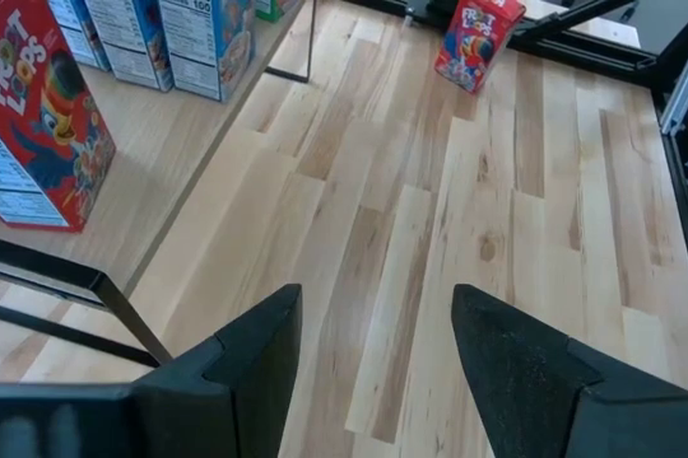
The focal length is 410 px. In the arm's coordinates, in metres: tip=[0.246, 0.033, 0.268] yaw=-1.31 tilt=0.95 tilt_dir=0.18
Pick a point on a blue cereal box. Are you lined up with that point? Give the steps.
Blue cereal box: at (145, 71)
Spot straight below the gripper: (318, 444)
Error right in the picture ≈ -0.149 m
Error up in the picture ≈ 0.223 m
Picture right, in the arm's axes = (cos(yaw), sin(yaw)) = (cos(-1.31), sin(-1.31)) = (0.258, -0.966)
Picture up, in the arm's axes = (-sin(yaw), cos(yaw)) = (0.966, 0.258)
Move = error right · picture right + error up · picture up = -0.149 · (0.258, -0.966) + 0.223 · (0.966, 0.258) = (0.177, 0.201) m
Goal = tip + move = (0.246, 0.033) + (0.177, 0.201) = (0.423, 0.234) m
Distance to move = √(0.177² + 0.201²) = 0.268 m
Lined up (within 0.02 m)? 0.268 ≥ 0.02, so no
